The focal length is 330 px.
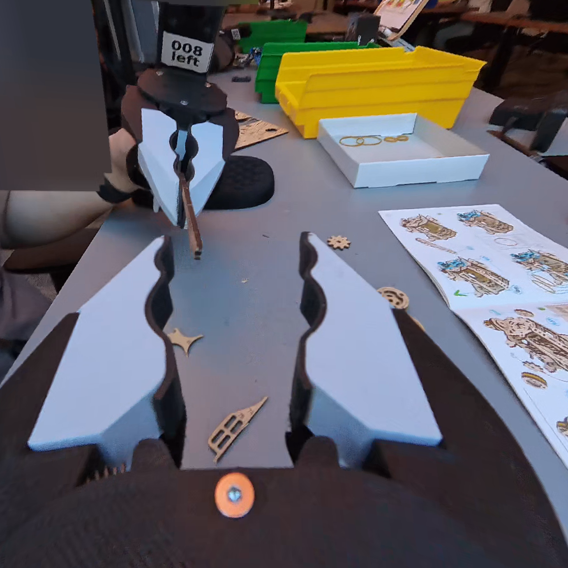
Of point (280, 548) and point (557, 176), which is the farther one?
point (557, 176)

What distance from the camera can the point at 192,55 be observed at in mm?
249

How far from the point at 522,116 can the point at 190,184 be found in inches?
25.71

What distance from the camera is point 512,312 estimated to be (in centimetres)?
28.5

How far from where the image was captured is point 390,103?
0.552m

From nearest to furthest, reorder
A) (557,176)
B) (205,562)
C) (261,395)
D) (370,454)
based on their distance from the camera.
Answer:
(205,562), (370,454), (261,395), (557,176)

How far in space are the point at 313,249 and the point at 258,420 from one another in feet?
0.434

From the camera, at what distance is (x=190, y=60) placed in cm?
25.3

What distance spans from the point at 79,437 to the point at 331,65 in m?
0.779

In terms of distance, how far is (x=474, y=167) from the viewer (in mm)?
450

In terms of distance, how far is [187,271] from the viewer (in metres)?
0.304

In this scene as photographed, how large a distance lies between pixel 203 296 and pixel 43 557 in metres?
0.244

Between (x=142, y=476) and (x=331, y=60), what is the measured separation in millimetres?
783

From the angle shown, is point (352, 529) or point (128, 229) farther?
point (128, 229)

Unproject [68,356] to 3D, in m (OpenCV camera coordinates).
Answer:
(-0.051, 0.017, 0.073)

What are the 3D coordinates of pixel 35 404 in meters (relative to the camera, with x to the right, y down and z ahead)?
(-0.051, 0.024, 0.063)

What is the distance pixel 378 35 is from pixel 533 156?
86.9 cm

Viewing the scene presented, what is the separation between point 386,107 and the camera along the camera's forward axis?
55.6 centimetres

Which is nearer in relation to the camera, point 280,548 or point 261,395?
point 280,548

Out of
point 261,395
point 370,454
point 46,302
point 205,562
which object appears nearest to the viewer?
point 205,562

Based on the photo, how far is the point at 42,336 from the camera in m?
0.238

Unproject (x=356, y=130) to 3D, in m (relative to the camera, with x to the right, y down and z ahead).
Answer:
(0.118, -0.264, 0.569)

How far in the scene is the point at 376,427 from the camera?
0.223 feet
